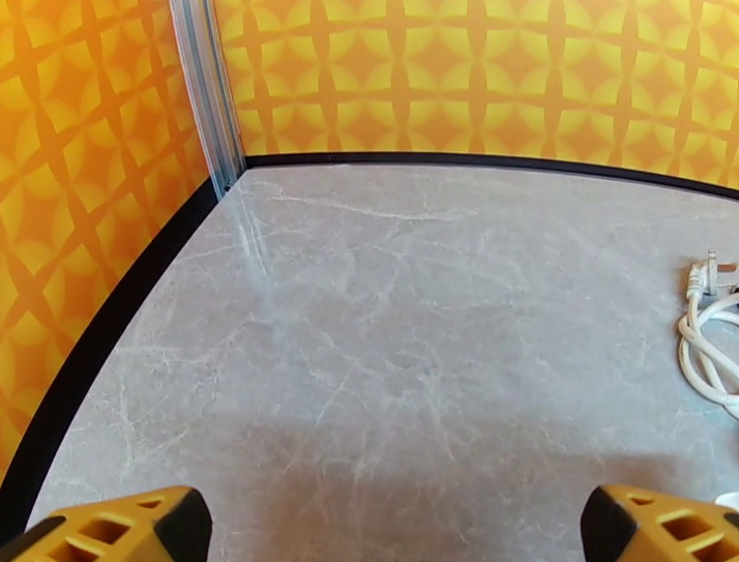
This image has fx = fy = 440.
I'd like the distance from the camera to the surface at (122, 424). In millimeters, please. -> 215
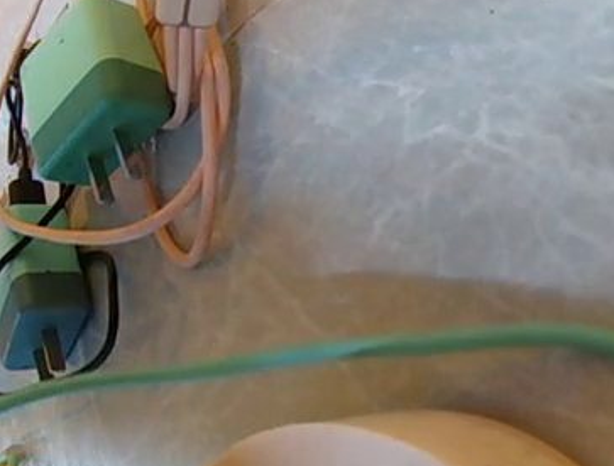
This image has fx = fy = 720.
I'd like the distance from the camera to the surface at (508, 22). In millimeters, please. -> 124
